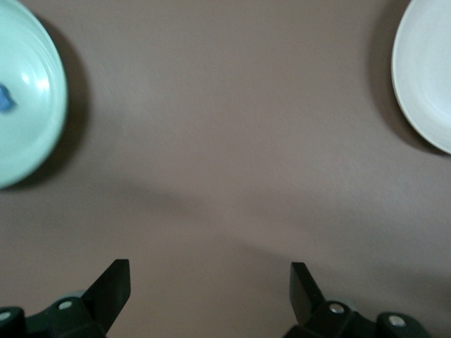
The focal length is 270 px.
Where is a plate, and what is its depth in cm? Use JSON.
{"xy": [33, 87], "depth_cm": 28.5}
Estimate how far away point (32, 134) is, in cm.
28.7
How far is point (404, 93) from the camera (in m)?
0.271
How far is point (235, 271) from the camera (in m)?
0.306
